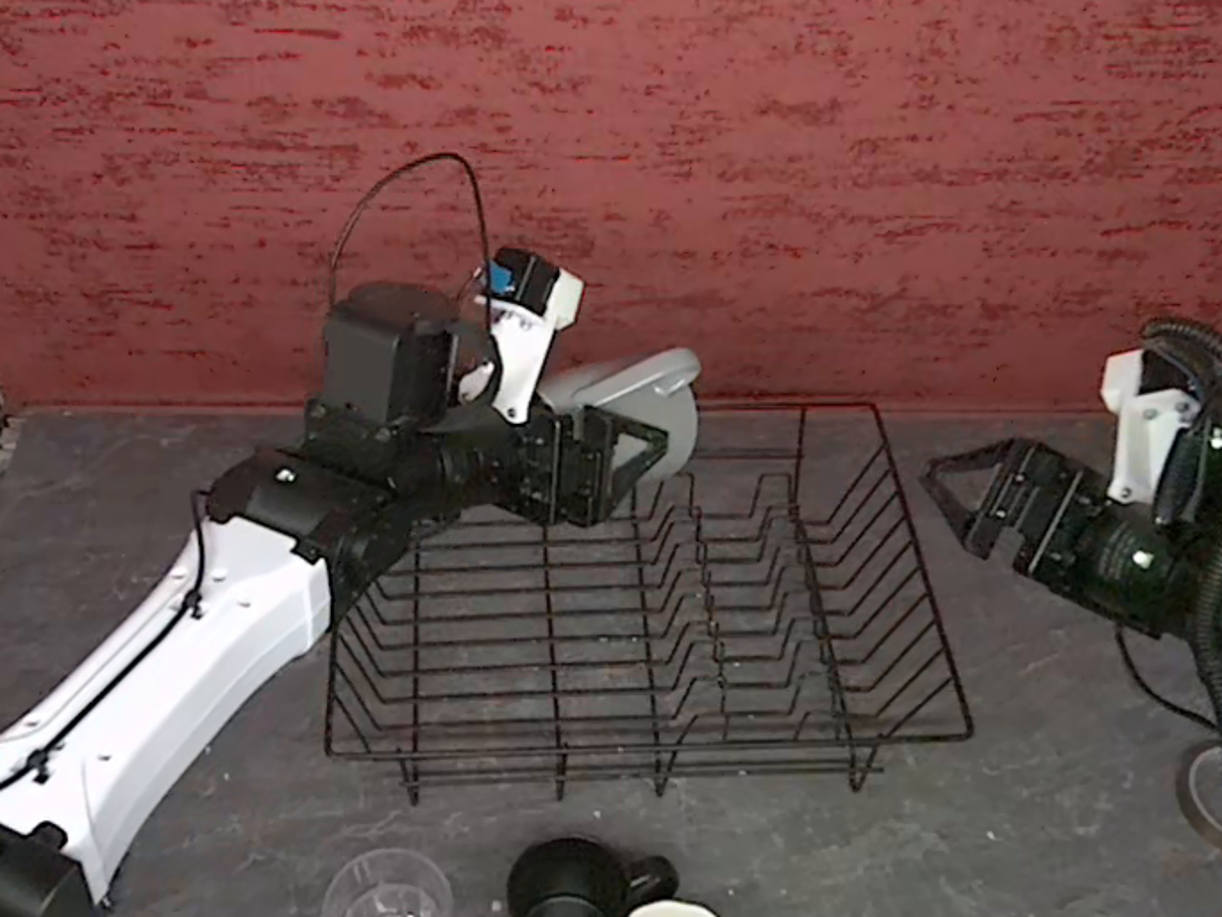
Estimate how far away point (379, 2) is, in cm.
95.0
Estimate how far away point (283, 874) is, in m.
0.945
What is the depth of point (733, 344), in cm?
121.3
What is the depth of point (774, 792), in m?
0.993
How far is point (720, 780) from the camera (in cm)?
99.4
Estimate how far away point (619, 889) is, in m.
0.838
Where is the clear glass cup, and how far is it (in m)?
(388, 916), 0.915 m
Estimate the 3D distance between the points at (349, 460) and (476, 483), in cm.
8.5
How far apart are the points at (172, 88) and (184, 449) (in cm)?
34.0
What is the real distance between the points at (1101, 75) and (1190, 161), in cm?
12.8
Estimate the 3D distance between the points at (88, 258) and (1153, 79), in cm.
88.8
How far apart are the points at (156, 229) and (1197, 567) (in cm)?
85.9
